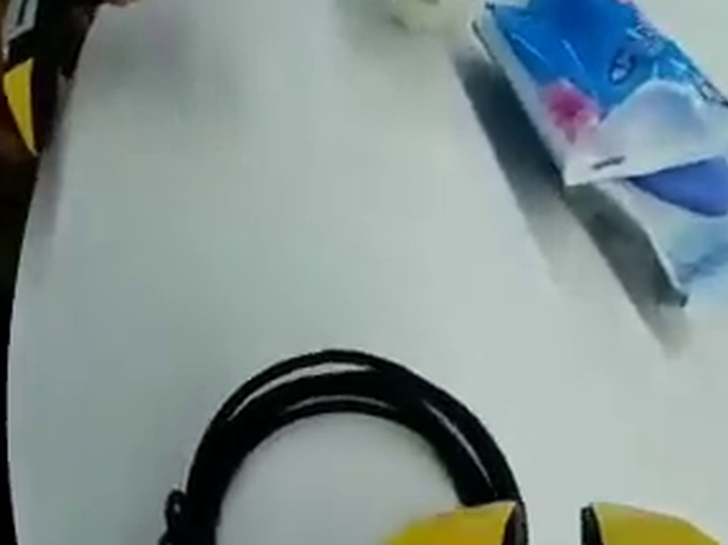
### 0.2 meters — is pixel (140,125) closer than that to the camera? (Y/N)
N.

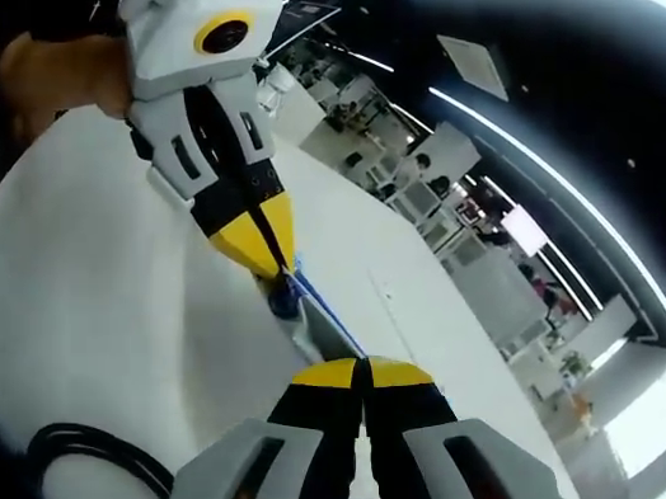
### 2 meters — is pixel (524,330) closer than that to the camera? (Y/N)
Y.

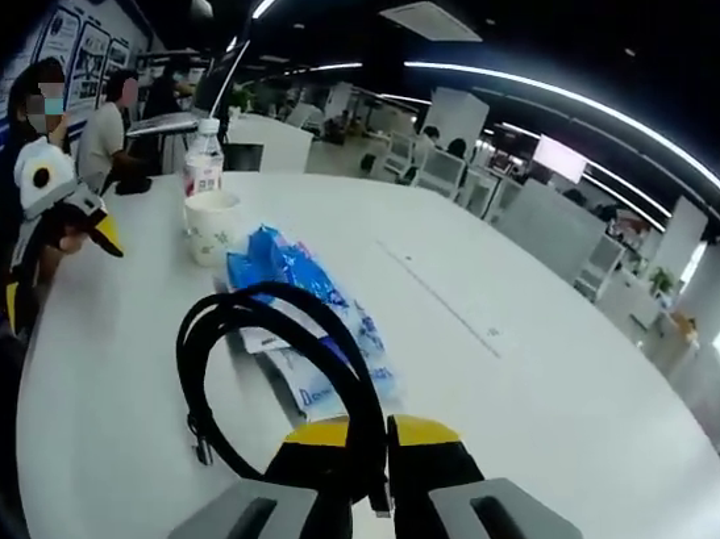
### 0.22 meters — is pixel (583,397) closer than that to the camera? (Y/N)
N.

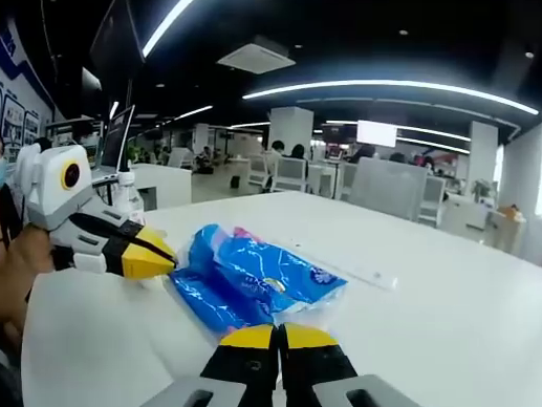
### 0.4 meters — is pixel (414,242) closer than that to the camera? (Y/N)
N.

